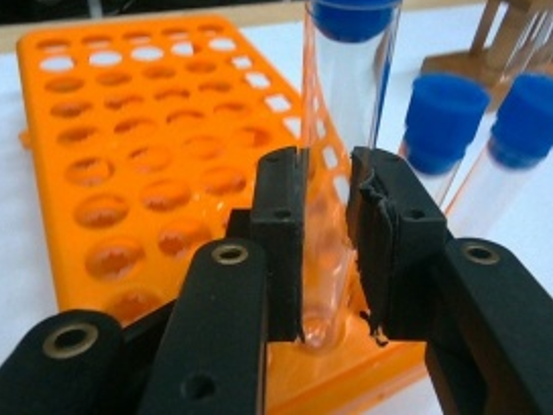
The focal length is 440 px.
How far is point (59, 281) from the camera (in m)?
0.131
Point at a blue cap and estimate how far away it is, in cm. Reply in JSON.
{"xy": [450, 100], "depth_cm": 9.0}
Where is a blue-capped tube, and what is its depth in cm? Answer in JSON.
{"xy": [541, 108], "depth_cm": 9.4}
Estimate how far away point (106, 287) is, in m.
0.130
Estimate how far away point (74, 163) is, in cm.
16.9
